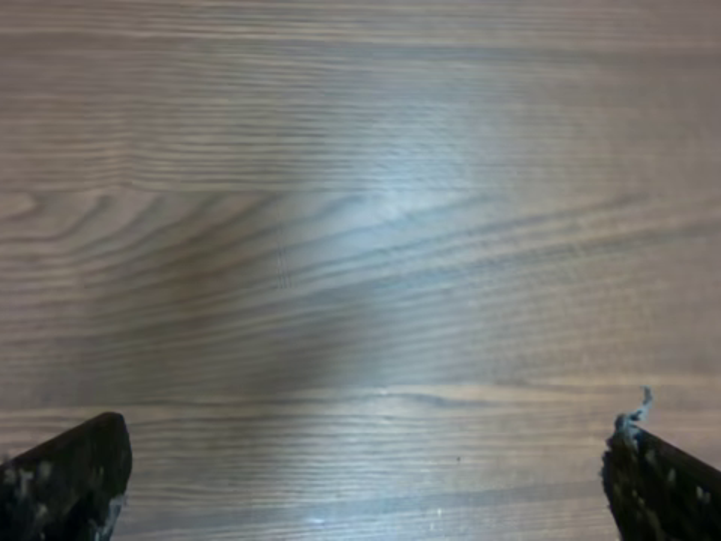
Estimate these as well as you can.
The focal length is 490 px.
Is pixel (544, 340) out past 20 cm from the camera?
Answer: Yes.
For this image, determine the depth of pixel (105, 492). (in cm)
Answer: 8.8
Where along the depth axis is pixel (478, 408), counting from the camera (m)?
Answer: 0.312
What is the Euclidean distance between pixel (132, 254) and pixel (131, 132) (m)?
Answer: 0.070
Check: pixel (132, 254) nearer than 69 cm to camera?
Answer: Yes.
